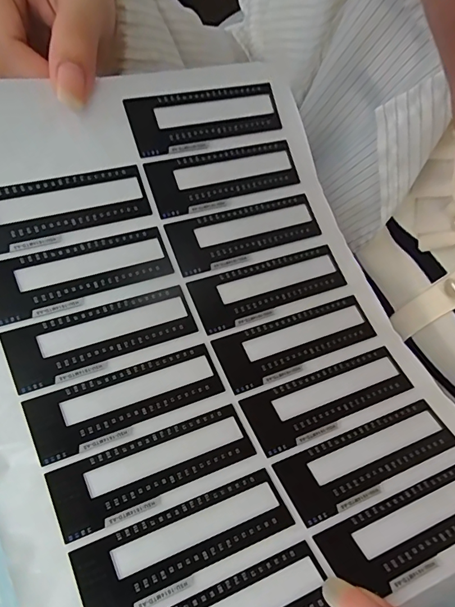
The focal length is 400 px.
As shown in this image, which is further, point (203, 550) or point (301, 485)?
point (301, 485)

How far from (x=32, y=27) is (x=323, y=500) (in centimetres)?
26.9

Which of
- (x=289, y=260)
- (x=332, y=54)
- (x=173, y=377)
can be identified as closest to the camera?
(x=173, y=377)

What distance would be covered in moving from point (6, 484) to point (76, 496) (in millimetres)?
28

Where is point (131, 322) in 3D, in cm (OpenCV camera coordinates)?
(-4.6, 1.2, 18.9)

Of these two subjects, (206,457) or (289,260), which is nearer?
(206,457)

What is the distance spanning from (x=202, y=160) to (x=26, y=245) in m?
0.103

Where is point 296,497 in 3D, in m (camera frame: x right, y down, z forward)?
(0.029, 0.084, 0.163)

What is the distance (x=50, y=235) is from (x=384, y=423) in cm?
18.1

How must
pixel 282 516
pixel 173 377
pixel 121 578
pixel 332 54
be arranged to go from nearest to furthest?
pixel 121 578
pixel 282 516
pixel 173 377
pixel 332 54

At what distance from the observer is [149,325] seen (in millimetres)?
192

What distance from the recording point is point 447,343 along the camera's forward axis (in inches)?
10.64

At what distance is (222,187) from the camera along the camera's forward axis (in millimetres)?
235

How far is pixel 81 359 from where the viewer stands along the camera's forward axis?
6.84 inches

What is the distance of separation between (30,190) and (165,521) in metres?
0.161

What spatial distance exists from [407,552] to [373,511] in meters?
0.019

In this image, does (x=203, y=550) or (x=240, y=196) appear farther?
(x=240, y=196)

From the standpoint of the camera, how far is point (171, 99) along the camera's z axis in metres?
0.235

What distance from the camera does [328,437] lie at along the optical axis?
0.184 metres

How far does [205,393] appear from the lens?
18.3cm

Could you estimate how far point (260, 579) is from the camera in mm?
136

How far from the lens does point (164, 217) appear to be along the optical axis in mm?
218

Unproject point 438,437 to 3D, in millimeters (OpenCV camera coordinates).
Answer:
(97, 66, 193)
